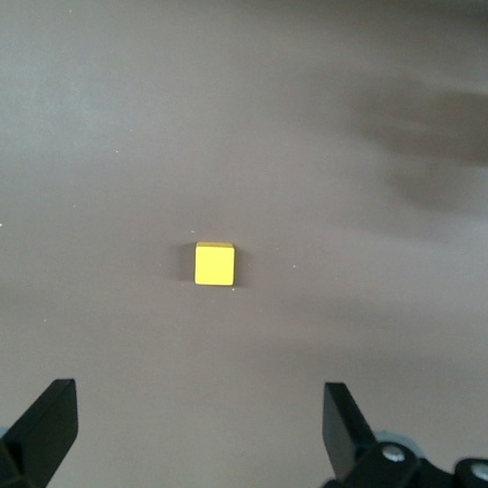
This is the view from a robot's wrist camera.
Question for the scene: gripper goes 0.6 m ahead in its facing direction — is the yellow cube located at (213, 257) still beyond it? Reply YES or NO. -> NO
